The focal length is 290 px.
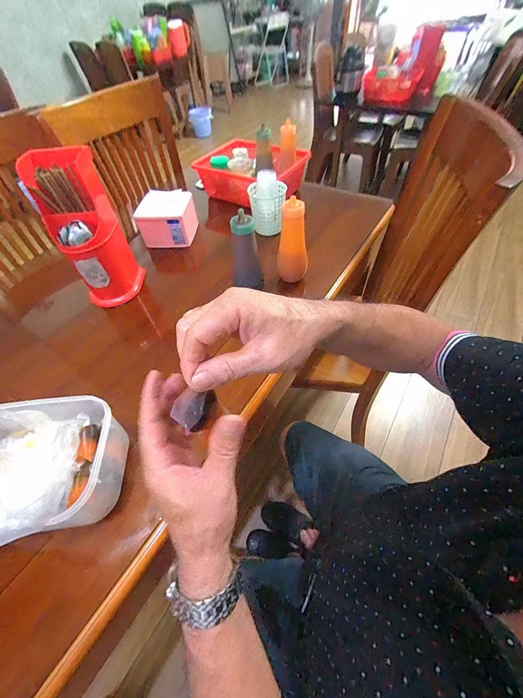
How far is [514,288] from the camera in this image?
4.946 feet

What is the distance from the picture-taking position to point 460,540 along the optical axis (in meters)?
0.221

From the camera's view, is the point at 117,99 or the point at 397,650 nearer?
the point at 397,650

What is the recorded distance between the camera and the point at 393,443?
113.1 centimetres

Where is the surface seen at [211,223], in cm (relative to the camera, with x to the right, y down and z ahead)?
(-17.2, -43.6, 100.0)

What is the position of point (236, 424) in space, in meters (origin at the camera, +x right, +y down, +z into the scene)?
(-0.019, 0.059, 0.223)

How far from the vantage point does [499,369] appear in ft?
0.912

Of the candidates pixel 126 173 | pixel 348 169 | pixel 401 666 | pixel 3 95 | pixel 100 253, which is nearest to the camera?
pixel 401 666

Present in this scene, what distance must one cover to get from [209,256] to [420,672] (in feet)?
2.884

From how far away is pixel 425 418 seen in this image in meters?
1.113

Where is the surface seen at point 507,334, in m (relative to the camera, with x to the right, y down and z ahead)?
(1.179, -0.071, 1.378)

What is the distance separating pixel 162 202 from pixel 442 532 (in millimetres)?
828

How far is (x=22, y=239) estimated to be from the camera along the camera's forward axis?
88.8 cm

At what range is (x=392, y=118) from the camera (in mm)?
2114

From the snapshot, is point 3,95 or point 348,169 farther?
point 348,169

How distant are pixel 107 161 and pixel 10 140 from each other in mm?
242

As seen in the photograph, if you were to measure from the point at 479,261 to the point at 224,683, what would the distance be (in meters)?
1.804

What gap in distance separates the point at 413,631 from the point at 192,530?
17.1 cm

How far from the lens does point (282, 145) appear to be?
0.828 metres

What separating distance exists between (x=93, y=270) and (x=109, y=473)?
40.5cm

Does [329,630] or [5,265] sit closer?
[329,630]

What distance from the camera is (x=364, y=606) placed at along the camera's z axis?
25.6 centimetres

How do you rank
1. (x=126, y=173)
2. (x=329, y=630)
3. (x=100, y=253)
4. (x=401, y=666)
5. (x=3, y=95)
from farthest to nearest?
1. (x=3, y=95)
2. (x=126, y=173)
3. (x=100, y=253)
4. (x=329, y=630)
5. (x=401, y=666)
